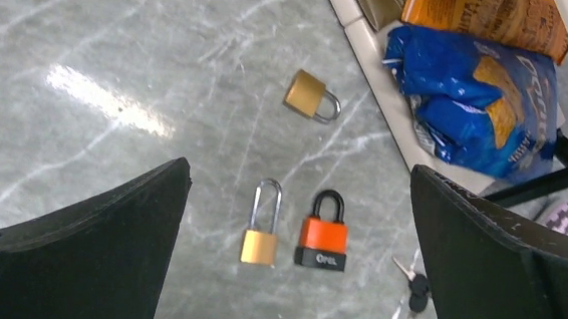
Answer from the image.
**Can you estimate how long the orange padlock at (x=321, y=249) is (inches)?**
I'd guess 2.8 inches.

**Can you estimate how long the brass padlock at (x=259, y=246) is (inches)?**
I'd guess 2.9 inches.

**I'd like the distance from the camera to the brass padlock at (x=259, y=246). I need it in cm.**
33.5 centimetres.

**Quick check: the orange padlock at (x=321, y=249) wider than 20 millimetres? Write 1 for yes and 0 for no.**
1

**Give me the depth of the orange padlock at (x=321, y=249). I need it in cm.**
Roughly 34.9 centimetres from the viewpoint.

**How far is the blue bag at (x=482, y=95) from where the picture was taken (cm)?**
The blue bag at (x=482, y=95) sits about 32.4 centimetres away.

